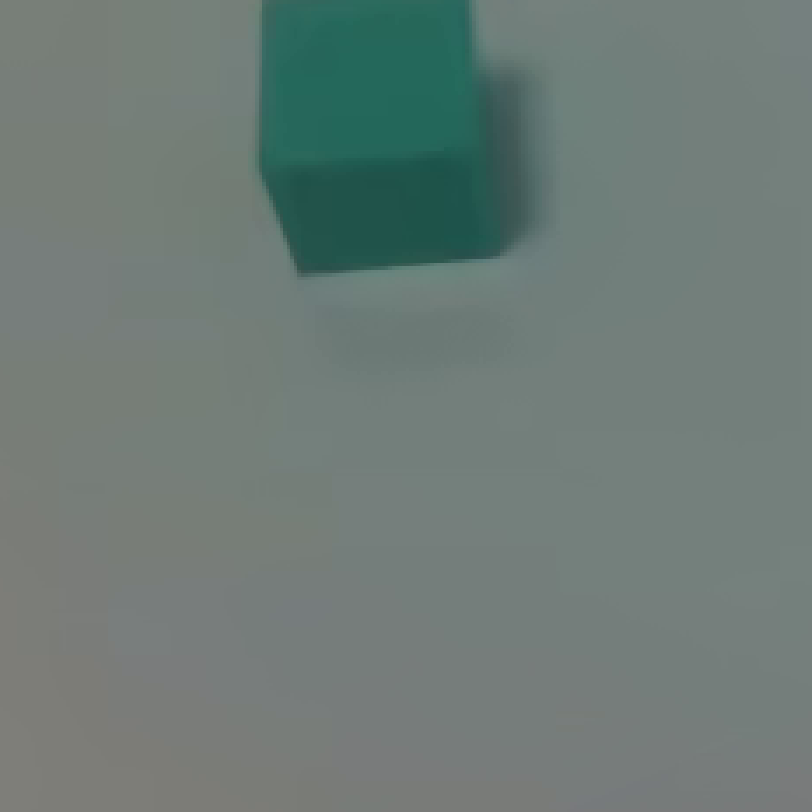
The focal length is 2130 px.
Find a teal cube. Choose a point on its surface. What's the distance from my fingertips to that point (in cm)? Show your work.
Where the fingertips would meet: pixel (608, 684), depth ≈ 12.0 cm
Teal cube: pixel (372, 113), depth ≈ 39.0 cm
Forward = object depth - fingertip depth = 39.0 - 12.0 = 27.0 cm
Right of the fingertips ≈ -3.8 cm
Down from the fingertips ≈ -3.7 cm
Distance = sqrt(forward^2 + right^2 + down^2) = sqrt(27.0^2 + (-3.8)^2 + (-3.7)^2) = 27.5 cm
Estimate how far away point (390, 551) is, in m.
0.381
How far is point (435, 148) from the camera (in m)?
0.385
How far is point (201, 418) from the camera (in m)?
0.399
